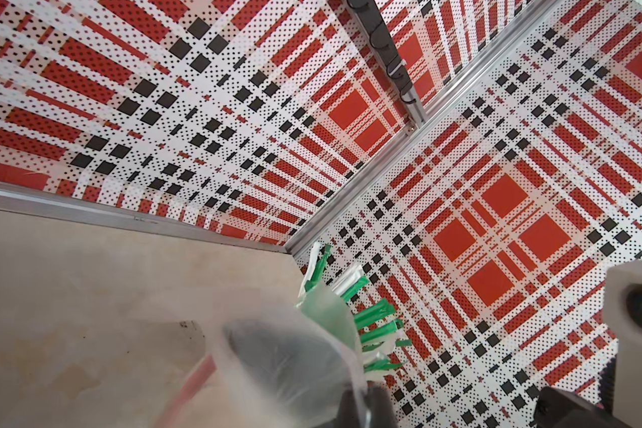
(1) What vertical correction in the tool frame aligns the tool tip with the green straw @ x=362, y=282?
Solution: Go 9 inches down.
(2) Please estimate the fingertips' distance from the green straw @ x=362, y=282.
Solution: The green straw @ x=362, y=282 is 16 inches away.
